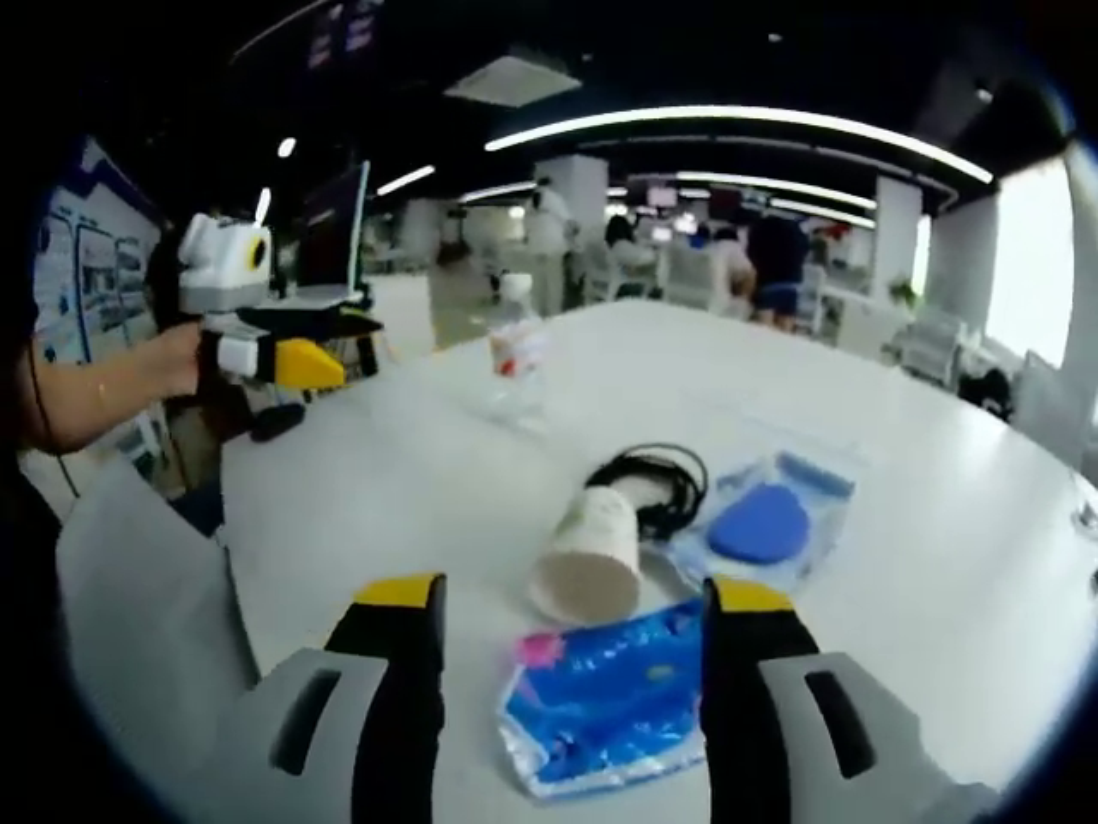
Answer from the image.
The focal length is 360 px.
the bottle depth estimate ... 37.3 cm.
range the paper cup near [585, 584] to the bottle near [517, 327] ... 27.0 cm.
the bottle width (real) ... 5.9 cm.
